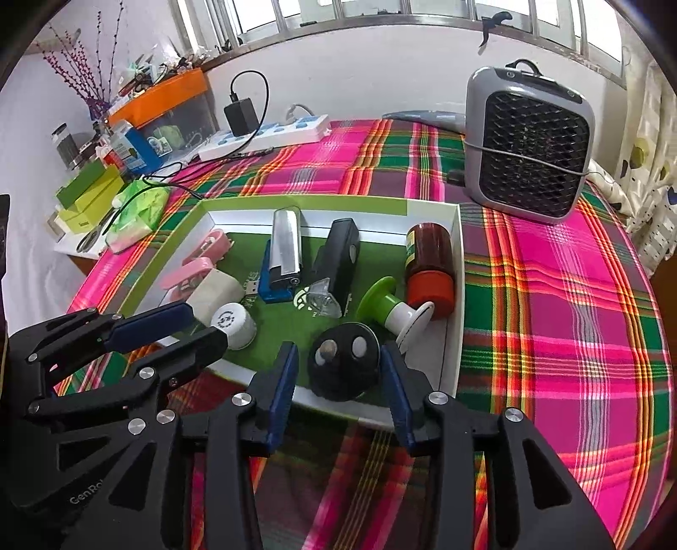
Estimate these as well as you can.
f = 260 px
> Can you estimate how far the jar at [430, 264] is from the round disc at [344, 367]? No need to be exact.
About 7 centimeters apart.
> Estimate how far the tray at [458, 270] lies from the cap at [234, 322] in the physical scene. No need to be exact.
Just about 14 centimeters.
> How far is it from the spot at pixel [199, 204] over to the spot at pixel [430, 446]? No need to be exact.
Somewhere around 27 centimeters.
